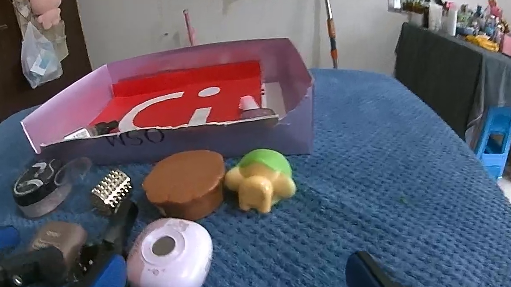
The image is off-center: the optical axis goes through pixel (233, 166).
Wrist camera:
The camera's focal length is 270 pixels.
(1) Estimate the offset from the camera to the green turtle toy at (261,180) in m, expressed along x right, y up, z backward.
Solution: (0.017, -0.002, -0.167)
